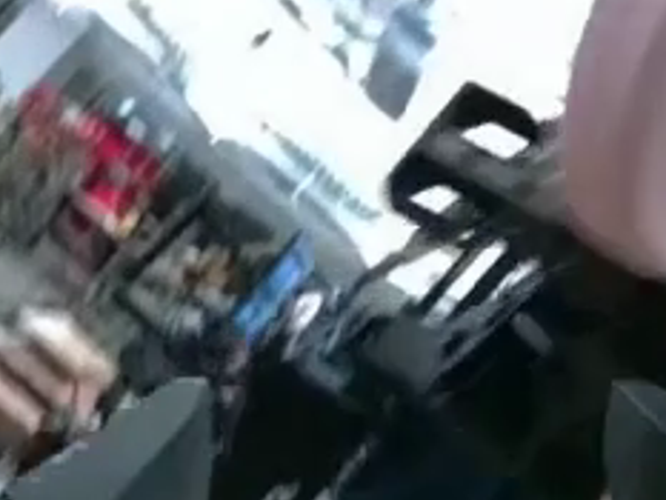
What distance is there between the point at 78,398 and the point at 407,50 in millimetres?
3269

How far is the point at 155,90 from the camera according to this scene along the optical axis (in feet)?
16.29

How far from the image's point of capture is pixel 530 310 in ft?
0.98

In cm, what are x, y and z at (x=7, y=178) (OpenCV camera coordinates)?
(-175.6, -38.4, 501.9)

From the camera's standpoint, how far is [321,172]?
193.39 inches

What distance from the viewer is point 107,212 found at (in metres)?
4.98

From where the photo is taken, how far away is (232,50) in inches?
194.56

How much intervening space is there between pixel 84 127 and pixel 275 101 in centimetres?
103.8

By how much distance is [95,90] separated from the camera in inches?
195.76

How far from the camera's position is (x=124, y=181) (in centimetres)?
497.8

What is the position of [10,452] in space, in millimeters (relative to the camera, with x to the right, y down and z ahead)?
(-578, 364, 1655)

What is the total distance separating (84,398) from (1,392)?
25.8 cm

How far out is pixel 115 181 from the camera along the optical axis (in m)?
4.98

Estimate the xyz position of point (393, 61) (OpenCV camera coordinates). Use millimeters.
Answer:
(313, -977, 4828)

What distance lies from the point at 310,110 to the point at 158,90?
2.677 ft

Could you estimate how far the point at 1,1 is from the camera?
15.954ft
